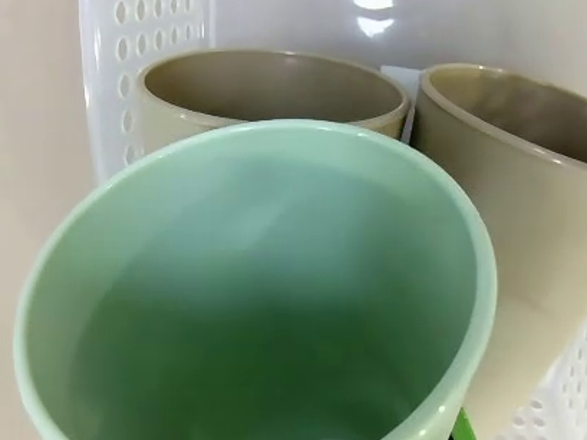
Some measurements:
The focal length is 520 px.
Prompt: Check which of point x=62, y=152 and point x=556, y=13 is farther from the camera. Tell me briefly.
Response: Probably point x=62, y=152.

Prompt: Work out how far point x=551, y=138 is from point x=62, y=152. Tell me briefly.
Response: Best guess: 0.235 m.

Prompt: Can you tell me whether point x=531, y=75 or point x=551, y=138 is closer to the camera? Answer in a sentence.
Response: It looks like point x=551, y=138 is nearer.

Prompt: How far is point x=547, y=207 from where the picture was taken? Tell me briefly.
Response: Depth: 0.117 m.

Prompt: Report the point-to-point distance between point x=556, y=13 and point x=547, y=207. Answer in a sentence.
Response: That's roughly 0.136 m.

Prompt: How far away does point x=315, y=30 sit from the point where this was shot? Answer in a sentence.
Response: Its depth is about 0.223 m.

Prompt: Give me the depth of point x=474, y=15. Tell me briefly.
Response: Roughly 0.209 m.

